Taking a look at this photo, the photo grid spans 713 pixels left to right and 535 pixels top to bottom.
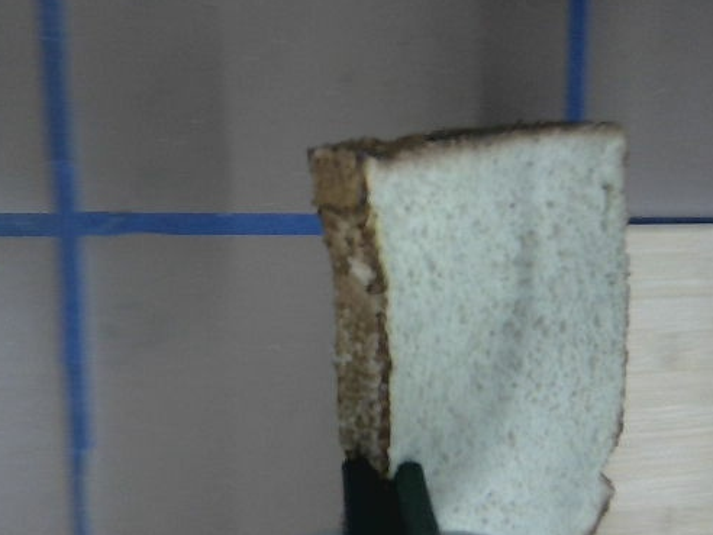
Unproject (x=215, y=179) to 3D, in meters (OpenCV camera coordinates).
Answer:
(-0.063, -0.039, 0.297)

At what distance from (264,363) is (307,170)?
3.63 inches

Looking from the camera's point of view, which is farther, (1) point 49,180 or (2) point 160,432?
(2) point 160,432

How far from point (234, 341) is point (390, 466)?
170mm

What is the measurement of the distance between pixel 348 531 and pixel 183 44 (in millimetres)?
227

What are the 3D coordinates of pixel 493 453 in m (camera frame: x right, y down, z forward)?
(0.036, 0.050, 0.182)

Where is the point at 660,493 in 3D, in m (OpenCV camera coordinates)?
(0.156, 0.116, 0.353)

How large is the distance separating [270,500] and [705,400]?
8.70 inches

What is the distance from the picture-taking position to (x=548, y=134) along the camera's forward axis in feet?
0.642

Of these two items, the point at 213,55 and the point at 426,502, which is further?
the point at 213,55

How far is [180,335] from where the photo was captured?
0.305m

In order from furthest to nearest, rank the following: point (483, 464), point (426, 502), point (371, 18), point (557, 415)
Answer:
point (371, 18) > point (557, 415) > point (483, 464) > point (426, 502)

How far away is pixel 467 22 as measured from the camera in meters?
0.313

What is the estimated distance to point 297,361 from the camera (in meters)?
0.319

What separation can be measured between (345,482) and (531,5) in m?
0.256

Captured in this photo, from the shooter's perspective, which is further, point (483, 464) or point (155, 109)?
point (155, 109)

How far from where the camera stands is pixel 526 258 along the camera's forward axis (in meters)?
0.188

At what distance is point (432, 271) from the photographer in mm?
158

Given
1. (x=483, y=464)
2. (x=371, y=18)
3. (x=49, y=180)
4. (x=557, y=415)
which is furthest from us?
(x=371, y=18)

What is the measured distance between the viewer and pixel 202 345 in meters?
0.308

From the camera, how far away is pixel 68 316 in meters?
0.292

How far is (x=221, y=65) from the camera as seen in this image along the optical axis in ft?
0.953

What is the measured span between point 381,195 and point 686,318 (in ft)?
0.811
